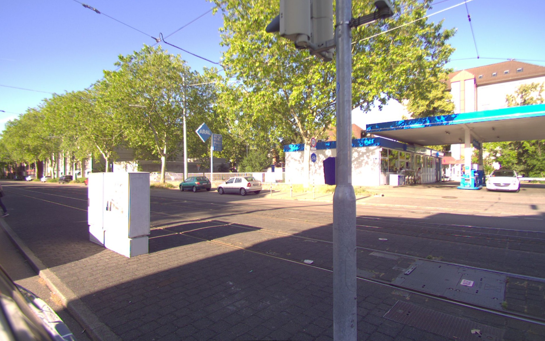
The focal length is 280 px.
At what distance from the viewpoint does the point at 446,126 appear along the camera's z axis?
68.2 feet

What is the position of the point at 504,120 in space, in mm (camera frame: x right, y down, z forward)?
(15470, -3107, 18543)

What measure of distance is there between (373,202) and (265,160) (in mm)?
20054

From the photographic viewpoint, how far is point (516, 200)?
1396cm

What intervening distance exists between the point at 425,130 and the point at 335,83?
23.9 metres

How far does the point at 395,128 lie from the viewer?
71.2 ft

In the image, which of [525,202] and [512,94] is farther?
[512,94]

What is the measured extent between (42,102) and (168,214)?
55999 millimetres

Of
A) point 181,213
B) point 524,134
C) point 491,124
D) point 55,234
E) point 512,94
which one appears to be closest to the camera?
point 55,234

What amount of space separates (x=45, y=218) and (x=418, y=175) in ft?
94.8

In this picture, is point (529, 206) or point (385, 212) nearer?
point (385, 212)

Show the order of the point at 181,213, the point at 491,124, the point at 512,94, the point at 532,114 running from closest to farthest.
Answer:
the point at 181,213 < the point at 532,114 < the point at 491,124 < the point at 512,94

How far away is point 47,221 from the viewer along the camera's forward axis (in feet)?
28.2

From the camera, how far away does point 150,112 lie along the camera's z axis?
3135cm

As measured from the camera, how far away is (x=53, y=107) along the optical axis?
5097 cm

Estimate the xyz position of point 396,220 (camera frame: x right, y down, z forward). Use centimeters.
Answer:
(374, 144, 827)

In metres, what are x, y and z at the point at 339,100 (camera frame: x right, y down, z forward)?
(0.46, -0.44, 1.85)

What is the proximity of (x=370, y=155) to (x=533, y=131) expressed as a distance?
13.7 metres

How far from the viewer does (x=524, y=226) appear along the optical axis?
23.6 feet

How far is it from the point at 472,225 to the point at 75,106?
46273 mm

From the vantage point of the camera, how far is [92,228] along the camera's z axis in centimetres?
756

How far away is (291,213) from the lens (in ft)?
31.5

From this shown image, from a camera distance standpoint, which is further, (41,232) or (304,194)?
(304,194)
